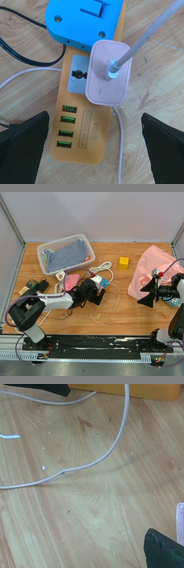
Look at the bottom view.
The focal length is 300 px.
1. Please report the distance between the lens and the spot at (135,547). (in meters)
About 0.290m.
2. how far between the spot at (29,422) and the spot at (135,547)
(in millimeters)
About 206mm.
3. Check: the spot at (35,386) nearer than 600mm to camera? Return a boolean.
True
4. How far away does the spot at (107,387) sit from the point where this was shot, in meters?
About 0.358m.
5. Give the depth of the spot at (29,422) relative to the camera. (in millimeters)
About 384mm.
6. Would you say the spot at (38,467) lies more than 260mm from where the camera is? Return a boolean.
True
